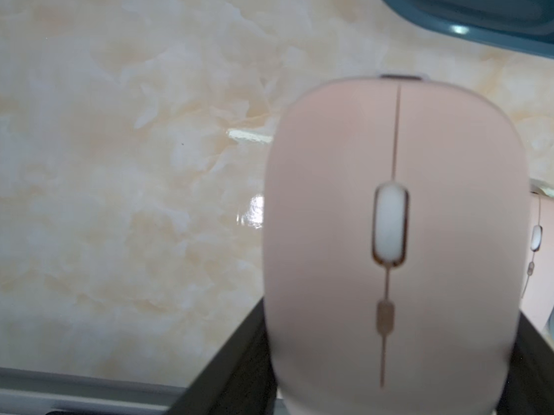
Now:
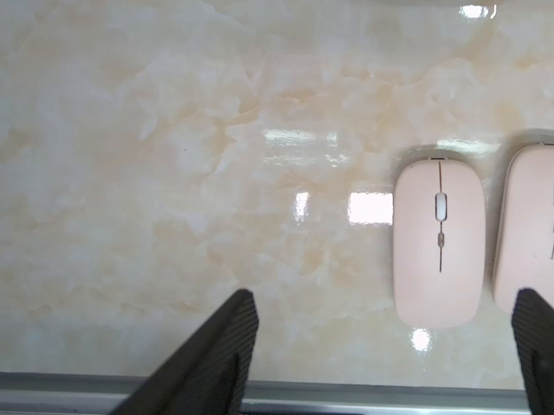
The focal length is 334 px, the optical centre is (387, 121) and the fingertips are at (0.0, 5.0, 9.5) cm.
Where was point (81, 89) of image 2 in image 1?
[81, 65]
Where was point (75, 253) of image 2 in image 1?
[36, 234]
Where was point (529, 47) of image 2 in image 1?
[525, 102]
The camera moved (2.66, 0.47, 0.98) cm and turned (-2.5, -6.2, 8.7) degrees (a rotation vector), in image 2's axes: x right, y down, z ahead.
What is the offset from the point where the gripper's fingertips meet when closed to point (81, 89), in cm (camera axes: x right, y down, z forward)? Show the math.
Same point in image 1: (81, 65)
Lens distortion: small
Without the rotation = (81, 65) rotated by (2.5, 6.2, -8.7) degrees = (135, 96)
Disparity in x = 135 - 81 = 54 px
Pixels from centre = 135 - 387 = -252 px
Depth = (focal length * move right - pixels from centre * move ahead) / disparity = (334 * 2.66 - (-252) * 0.98) / 54 = (888.44 - (-246.96)) / 54 = 1135.4 / 54 = 21.0 cm
Right of the camera = (x - centre x) * depth / focal length = (81 - 387) * 21.0 / 334 = -19.2 cm
Down from the camera = (y - centre y) * depth / focal length = (89 - 121) * 21.0 / 334 = -2.0 cm
Offset = (right, down, depth) - fingertips = (-19.2, -2.0, 21.0) - (0.0, 5.0, 9.5) = (-19.2, -7.0, 11.5) cm
Between the fingers? no
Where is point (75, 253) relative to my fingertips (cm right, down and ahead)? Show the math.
Same point in image 1: (36, 234)
Lens distortion: small
Without the rotation = (36, 234) rotated by (2.5, 6.2, -8.7) degrees = (126, 252)
Disparity in x = 126 - 75 = 51 px
Pixels from centre = 126 - 387 = -261 px
Depth = (focal length * move right - pixels from centre * move ahead) / disparity = (334 * 2.66 - (-261) * 0.98) / 51 = (888.44 - (-255.78)) / 51 = 1144.22 / 51 = 22.4 cm
Right of the camera: about -21.0 cm
Down from the camera: about 8.3 cm
Offset = (right, down, depth) - fingertips = (-21.0, 8.3, 22.4) - (0.0, 5.0, 9.5) = (-21.0, 3.3, 12.9) cm
Between the fingers? no
